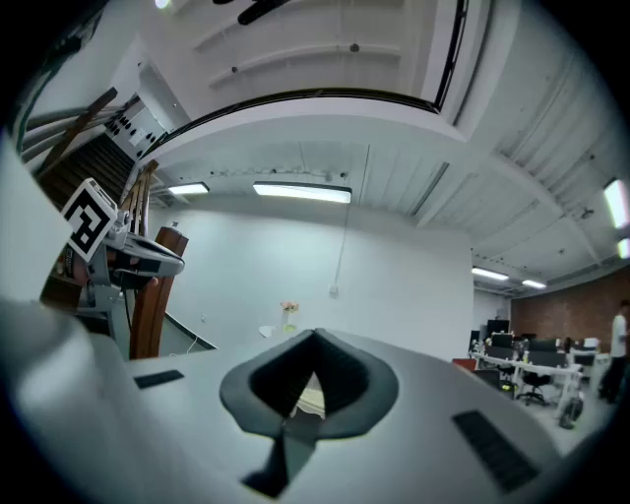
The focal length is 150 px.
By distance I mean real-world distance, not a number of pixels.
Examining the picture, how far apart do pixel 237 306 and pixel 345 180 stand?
2180mm

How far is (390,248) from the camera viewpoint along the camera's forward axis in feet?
6.080

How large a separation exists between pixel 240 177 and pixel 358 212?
1949 millimetres

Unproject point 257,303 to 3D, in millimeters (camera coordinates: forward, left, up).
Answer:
(1833, 783, -668)

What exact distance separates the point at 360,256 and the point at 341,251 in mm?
263

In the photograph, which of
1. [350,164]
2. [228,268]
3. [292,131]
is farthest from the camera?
[228,268]

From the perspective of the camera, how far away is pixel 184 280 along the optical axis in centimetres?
210.9

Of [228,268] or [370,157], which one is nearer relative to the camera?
[370,157]

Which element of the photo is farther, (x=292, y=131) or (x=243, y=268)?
(x=243, y=268)

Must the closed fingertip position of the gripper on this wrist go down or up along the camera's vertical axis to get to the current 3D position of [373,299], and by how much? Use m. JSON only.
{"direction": "down", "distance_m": 0.503}

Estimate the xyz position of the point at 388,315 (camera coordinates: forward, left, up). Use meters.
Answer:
(1.580, -0.845, -0.735)

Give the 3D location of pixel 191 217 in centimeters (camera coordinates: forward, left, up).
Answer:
(262.4, 272.1, 78.8)

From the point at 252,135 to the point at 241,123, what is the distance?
157 mm

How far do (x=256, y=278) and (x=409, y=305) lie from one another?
202.2 cm

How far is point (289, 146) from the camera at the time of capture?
4.676ft

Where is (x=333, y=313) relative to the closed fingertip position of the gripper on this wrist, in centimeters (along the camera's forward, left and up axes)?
(157.3, -20.3, -66.1)

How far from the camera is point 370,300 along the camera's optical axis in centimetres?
166.9

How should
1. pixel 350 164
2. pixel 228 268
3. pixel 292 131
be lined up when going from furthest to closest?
pixel 228 268 → pixel 350 164 → pixel 292 131

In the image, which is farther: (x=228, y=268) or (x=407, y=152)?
(x=228, y=268)

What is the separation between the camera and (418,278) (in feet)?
5.486

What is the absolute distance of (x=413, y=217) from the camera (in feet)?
6.457

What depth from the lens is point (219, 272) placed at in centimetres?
207.1

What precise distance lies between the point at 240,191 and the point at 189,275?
1.777m

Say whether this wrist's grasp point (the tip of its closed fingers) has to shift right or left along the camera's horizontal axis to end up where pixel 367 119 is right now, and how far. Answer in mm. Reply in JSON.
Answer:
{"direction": "right", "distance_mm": 384}

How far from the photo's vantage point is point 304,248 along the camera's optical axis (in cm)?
201.1

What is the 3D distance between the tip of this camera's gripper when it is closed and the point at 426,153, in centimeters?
150.1

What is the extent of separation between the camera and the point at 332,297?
174.3 centimetres
